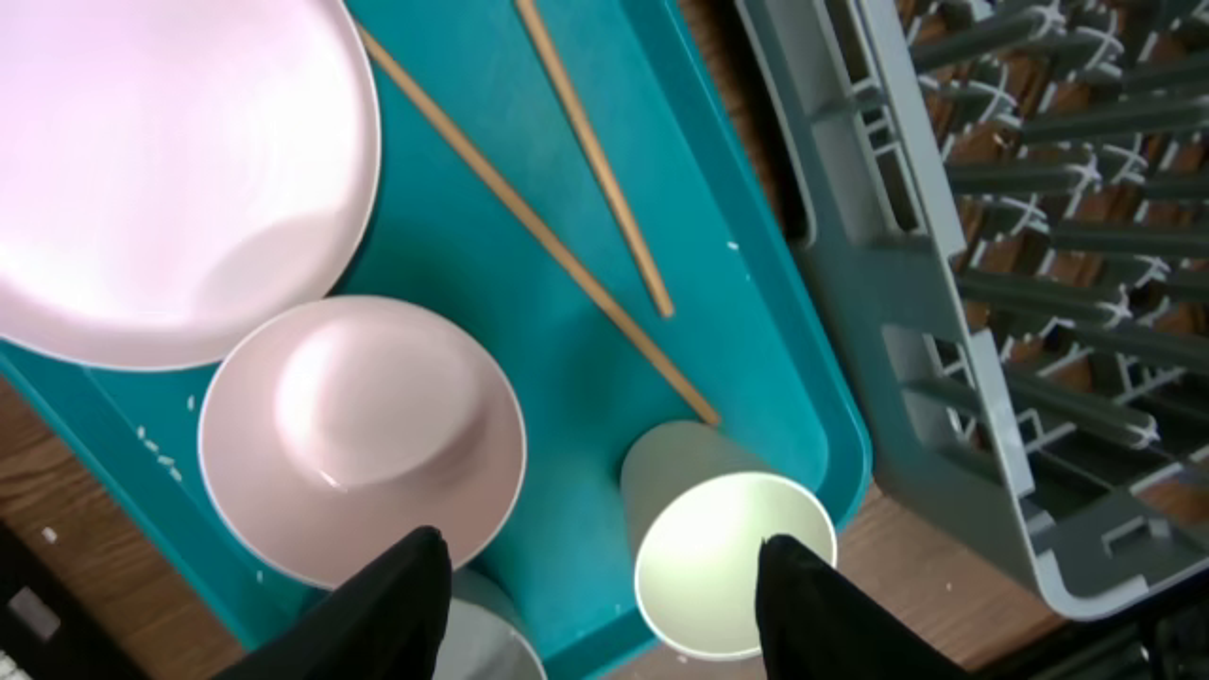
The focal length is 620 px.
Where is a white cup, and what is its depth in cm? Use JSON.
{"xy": [752, 501], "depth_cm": 24.3}
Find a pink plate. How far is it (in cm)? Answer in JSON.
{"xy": [191, 140], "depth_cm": 23.9}
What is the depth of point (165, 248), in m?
0.246
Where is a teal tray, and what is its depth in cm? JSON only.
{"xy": [450, 255], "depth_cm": 26.6}
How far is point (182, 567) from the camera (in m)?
0.265
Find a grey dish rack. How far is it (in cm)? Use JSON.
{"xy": [1068, 520], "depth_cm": 27.2}
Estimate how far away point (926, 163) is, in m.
0.185
